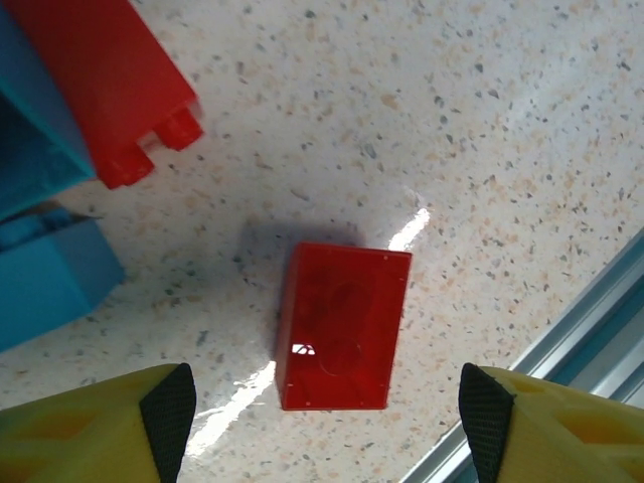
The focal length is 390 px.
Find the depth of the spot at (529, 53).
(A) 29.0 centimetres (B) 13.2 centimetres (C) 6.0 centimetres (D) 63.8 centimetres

B

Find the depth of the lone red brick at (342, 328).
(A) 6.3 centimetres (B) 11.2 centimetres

B

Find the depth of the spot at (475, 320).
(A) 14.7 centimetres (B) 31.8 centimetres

A

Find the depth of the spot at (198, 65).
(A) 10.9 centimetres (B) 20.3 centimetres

A

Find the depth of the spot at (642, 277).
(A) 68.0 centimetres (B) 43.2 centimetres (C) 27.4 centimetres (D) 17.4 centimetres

D

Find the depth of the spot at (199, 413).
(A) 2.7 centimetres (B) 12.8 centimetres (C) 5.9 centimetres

B

